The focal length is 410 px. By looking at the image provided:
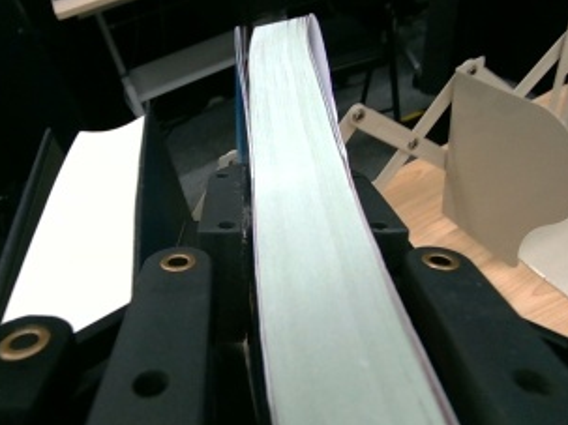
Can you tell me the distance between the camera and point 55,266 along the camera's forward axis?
0.389ft

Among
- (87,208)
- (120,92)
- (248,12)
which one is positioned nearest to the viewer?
(87,208)

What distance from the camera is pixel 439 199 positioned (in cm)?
40.6

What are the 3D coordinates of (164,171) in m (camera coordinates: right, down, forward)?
(-0.059, -0.020, 0.196)

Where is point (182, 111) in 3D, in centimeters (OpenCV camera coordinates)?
(-53.4, -53.3, 210.3)

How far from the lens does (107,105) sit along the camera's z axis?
63.53 inches

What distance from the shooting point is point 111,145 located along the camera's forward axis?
170 mm

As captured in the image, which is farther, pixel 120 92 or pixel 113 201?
pixel 120 92

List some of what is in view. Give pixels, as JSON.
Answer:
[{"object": "book", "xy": [310, 231]}]

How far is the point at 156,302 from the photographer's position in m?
0.07

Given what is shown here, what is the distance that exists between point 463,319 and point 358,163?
1577 mm

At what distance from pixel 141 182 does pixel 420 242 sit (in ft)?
0.94

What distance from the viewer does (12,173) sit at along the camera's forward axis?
1674 mm

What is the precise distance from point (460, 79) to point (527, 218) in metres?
0.10

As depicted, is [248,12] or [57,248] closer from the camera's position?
[57,248]

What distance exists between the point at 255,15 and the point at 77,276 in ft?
3.86

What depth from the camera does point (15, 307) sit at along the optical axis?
4.03 inches

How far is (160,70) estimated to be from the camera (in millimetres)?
1758
